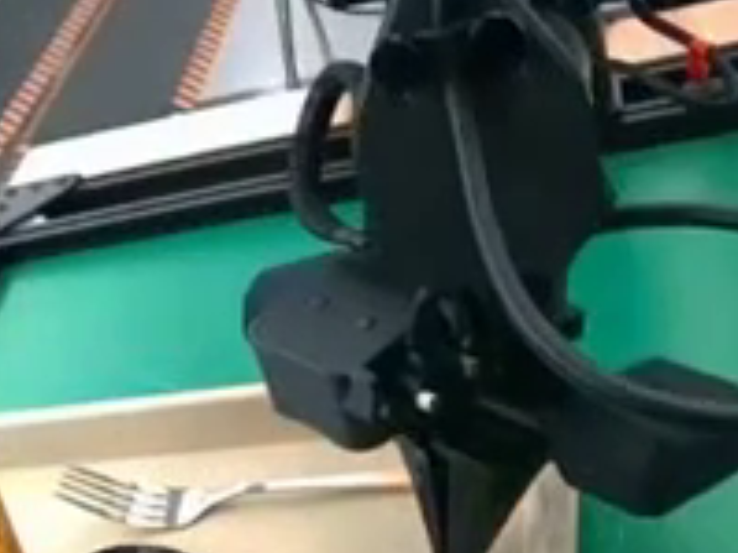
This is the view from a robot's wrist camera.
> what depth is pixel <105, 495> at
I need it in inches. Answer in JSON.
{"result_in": 21.8}
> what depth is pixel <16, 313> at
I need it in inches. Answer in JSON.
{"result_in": 28.8}
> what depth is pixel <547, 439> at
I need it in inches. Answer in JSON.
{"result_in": 14.7}
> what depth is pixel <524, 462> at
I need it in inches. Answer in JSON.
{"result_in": 15.1}
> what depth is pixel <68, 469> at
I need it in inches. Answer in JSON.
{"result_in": 22.7}
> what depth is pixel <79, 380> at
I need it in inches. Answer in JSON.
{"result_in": 25.6}
